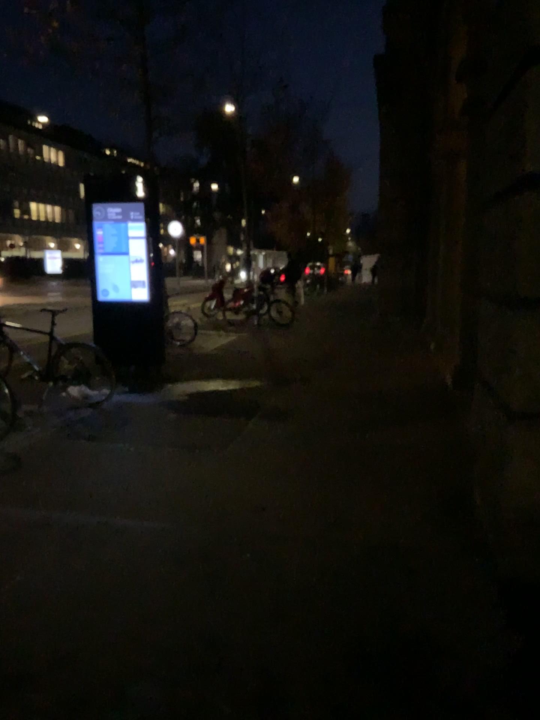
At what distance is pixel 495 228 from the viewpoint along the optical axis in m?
3.00

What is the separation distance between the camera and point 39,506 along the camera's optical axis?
3543 mm

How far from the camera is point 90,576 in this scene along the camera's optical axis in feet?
9.06

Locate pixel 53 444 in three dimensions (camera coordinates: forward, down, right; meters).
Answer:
(4.68, 0.72, -1.67)

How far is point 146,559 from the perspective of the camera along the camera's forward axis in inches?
115

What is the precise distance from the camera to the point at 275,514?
3.50m

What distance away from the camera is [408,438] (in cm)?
480

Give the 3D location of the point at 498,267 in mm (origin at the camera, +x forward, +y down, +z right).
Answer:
(3072, -432, 1166)

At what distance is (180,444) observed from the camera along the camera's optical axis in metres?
4.76

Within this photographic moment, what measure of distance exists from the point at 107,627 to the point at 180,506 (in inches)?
47.8

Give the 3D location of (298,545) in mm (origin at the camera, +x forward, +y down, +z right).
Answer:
(3107, 997, 151)

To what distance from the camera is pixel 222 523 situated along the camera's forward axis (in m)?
3.37

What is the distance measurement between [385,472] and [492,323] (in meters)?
1.48

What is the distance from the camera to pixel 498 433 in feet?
9.63
